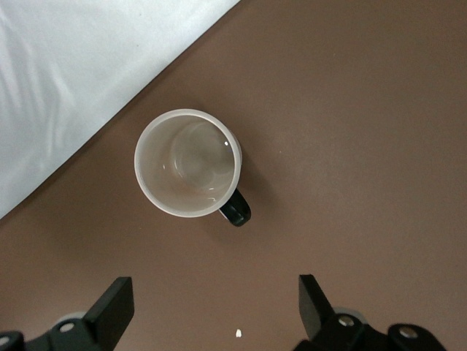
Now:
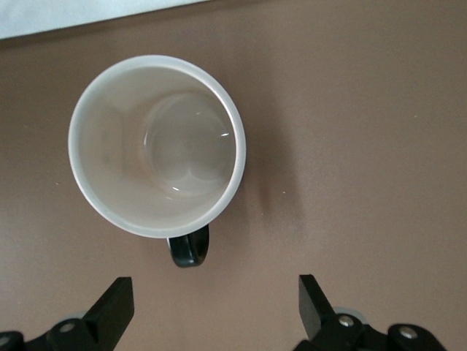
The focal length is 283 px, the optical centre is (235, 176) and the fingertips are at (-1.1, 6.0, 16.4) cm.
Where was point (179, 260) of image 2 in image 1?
[234, 221]
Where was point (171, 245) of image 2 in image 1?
[224, 213]
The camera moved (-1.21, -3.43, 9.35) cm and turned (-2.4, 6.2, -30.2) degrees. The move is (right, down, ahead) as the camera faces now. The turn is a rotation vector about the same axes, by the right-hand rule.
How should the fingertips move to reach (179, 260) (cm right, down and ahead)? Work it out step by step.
Match in image 1: (234, 221)
Lens distortion: small
Without the rotation = (234, 221) rotated by (2.4, -6.2, 30.2) degrees = (185, 195)
Shift in y = 195 - 260 = -65 px
Pixels from centre = 195 - 176 = 19 px
Depth = (focal length × move down - pixels from centre × move ahead) / shift = (283 × (-3.43) - 19 × 9.35) / (-65) = (-970.69 - 177.65) / (-65) = -1148.34 / (-65) = 17.7 cm
Right of the camera = (x - centre x) × depth / focal length = (179 - 235) × 17.7 / 283 = -3.5 cm
Down from the camera = (y - centre y) × depth / focal length = (260 - 176) × 17.7 / 283 = 5.3 cm
Offset = (right, down, depth) - fingertips = (-3.5, 5.3, 17.7) - (-1.1, 6.0, 16.4) = (-2.4, -0.7, 1.3) cm
Between the fingers? maybe
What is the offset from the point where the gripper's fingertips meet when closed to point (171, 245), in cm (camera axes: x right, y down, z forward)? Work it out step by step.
Match in image 1: (224, 213)
Lens distortion: small
Without the rotation = (224, 213) rotated by (2.4, -6.2, 30.2) degrees = (180, 183)
Shift in y = 183 - 245 = -62 px
Pixels from centre = 183 - 176 = 7 px
Depth = (focal length × move down - pixels from centre × move ahead) / shift = (283 × (-3.43) - 7 × 9.35) / (-62) = (-970.69 - 65.45) / (-62) = -1036.14 / (-62) = 16.7 cm
Right of the camera = (x - centre x) × depth / focal length = (171 - 235) × 16.7 / 283 = -3.8 cm
Down from the camera = (y - centre y) × depth / focal length = (245 - 176) × 16.7 / 283 = 4.1 cm
Offset = (right, down, depth) - fingertips = (-3.8, 4.1, 16.7) - (-1.1, 6.0, 16.4) = (-2.7, -1.9, 0.3) cm
Between the fingers? no
